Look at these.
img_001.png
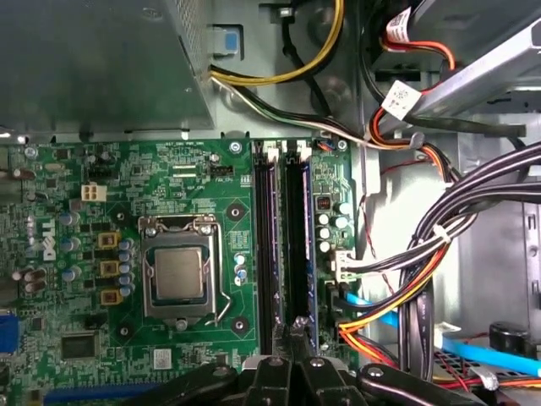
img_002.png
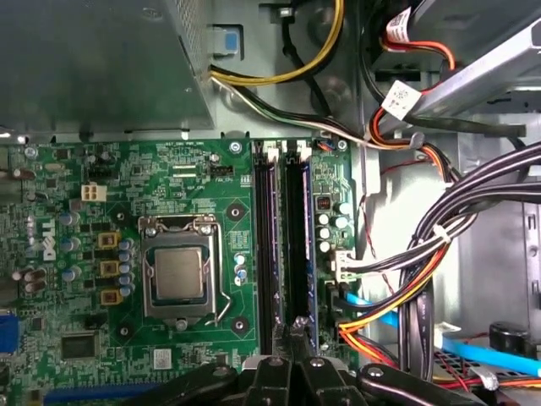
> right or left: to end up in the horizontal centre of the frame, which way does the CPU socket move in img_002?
Right
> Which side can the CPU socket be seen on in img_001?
Left
